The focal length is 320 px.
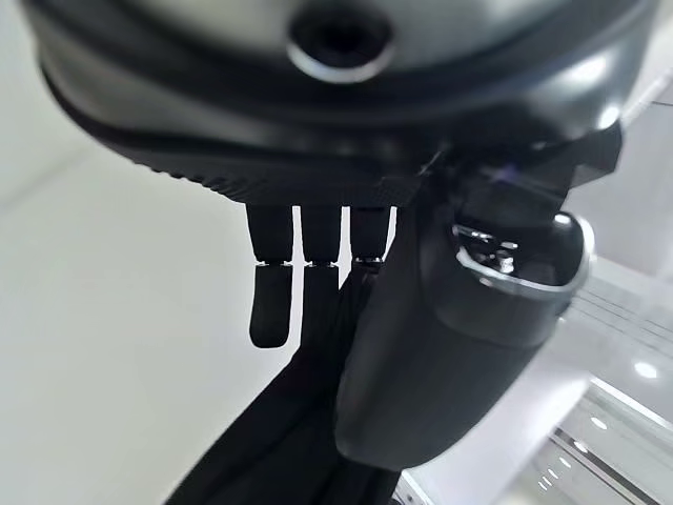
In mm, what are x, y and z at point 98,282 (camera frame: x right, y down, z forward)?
(-387, 26, 486)

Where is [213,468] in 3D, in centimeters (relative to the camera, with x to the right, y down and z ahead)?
(-4.3, 6.4, 10.0)

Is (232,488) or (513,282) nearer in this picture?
(513,282)

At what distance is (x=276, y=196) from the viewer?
0.084 metres

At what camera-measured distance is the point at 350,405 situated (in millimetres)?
85

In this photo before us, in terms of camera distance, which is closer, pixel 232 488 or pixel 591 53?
pixel 591 53

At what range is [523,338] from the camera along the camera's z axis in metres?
0.065

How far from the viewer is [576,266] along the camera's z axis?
0.065m

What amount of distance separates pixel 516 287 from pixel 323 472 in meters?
0.083

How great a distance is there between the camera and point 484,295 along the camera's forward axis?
6.2 centimetres

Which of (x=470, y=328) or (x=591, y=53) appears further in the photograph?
(x=470, y=328)

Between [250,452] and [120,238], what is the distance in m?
0.558

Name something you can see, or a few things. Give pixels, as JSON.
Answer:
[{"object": "black garment", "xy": [285, 443]}]

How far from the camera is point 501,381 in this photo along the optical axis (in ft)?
0.237

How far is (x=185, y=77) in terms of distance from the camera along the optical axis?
0.159 ft

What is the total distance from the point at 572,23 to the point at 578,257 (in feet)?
0.142

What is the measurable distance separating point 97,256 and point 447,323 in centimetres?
62.2

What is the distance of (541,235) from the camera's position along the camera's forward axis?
0.230 ft
